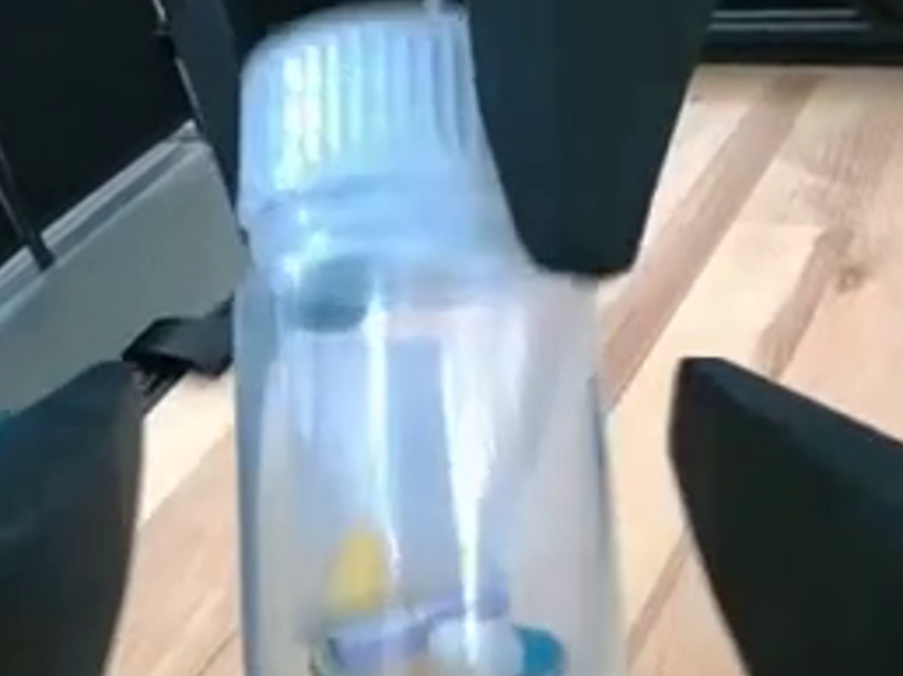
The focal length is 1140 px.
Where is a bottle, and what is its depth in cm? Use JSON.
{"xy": [435, 635], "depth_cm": 8.6}
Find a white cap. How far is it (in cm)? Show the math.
Pixel: (355, 78)
Edge pixels: (242, 120), (474, 90)
Apparent size = sqrt((474 - 242)^2 + (120 - 90)^2) = 234 px
True size: about 2.2 cm
Distance from the camera = focal length * true size / apparent size = 1140 * 2.2 / 234 = 10.7 cm
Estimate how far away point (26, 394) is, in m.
2.121
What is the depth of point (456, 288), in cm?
9.2
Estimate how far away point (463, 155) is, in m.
0.095
